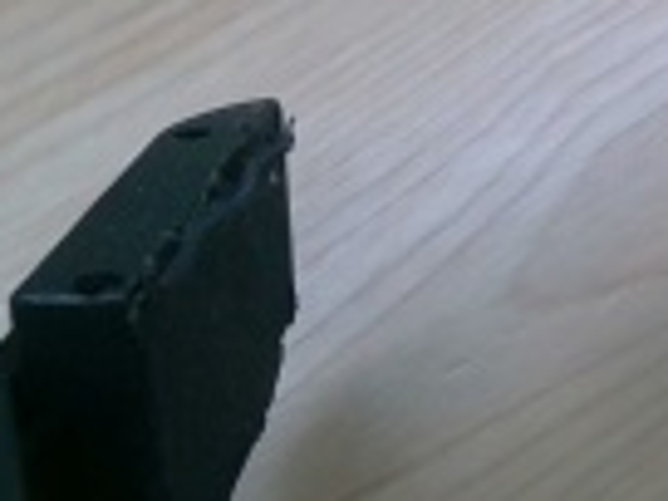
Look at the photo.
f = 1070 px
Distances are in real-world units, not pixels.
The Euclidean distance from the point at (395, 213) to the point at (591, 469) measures 0.038 m.
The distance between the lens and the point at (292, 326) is 0.125 m.
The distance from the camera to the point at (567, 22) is 0.141 m.
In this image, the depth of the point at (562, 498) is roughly 0.115 m.
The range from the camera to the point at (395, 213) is 0.130 m.
